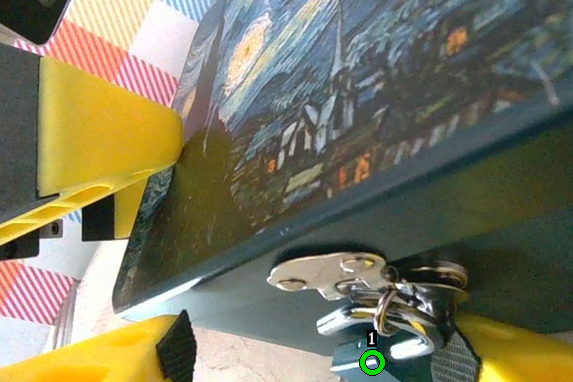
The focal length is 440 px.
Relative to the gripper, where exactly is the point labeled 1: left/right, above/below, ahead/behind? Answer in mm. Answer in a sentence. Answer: Move the gripper 14 millimetres to the right, 11 millimetres down and 3 millimetres forward.
